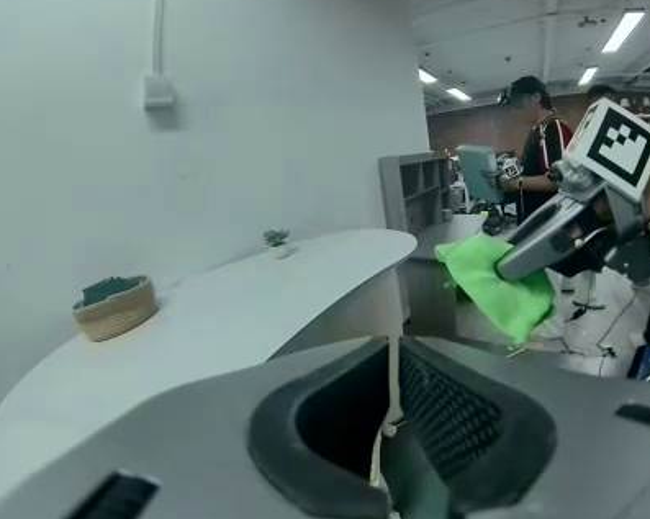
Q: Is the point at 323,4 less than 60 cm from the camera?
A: No
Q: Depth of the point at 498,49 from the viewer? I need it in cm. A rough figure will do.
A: Around 227 cm
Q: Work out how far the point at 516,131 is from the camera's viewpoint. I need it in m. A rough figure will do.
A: Around 3.91 m
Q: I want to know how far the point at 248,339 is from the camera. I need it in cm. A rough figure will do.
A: Around 46 cm
